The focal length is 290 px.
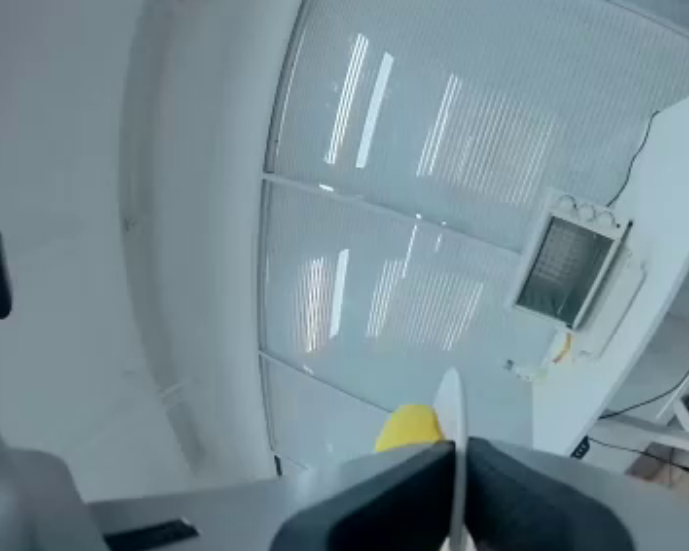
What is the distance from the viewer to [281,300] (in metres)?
1.739

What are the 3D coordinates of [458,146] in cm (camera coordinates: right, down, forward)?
(40.1, -50.0, 101.8)

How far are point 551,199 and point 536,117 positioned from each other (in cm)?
40.9

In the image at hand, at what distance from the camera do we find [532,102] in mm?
825

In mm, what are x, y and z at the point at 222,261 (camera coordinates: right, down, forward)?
(-753, -86, 1904)

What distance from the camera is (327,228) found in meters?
1.433

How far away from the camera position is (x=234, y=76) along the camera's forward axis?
4.927 feet

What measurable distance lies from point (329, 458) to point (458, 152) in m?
2.139

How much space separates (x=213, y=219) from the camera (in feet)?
6.063

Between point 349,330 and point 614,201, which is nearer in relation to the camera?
point 614,201

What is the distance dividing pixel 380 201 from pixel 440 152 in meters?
0.326

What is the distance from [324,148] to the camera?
133.3cm

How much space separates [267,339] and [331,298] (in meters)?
0.624

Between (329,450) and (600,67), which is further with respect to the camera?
(329,450)

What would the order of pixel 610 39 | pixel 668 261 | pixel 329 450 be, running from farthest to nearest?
pixel 329 450
pixel 610 39
pixel 668 261

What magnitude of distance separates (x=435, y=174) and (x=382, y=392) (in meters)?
1.150

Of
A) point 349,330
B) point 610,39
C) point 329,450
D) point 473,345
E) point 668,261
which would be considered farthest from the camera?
point 329,450

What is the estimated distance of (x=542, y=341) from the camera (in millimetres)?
1023

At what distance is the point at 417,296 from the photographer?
1278mm

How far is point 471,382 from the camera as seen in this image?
1.255m

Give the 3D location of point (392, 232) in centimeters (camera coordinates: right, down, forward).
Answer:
(19.7, -18.5, 126.1)

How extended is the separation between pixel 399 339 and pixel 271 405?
1274mm
